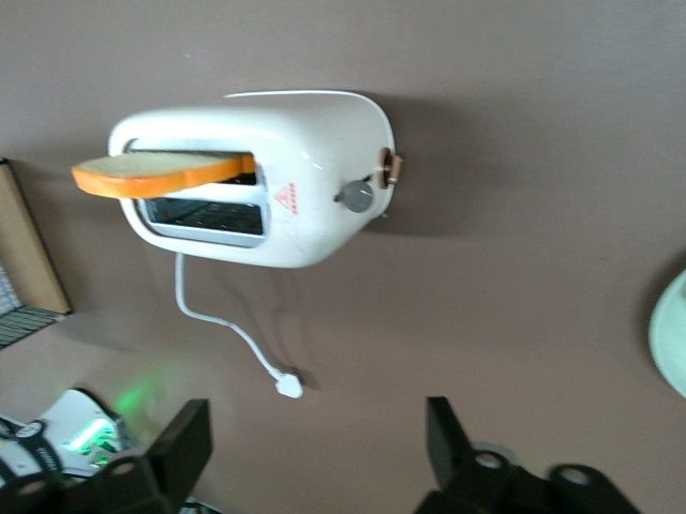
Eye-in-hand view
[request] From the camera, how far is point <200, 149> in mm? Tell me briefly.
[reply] Estimated at 329 mm.
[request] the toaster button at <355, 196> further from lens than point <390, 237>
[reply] no
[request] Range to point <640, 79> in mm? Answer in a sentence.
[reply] Its depth is about 326 mm.
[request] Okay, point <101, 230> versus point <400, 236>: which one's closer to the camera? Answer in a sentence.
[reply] The nearer one is point <400, 236>.
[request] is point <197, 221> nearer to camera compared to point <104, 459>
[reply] yes
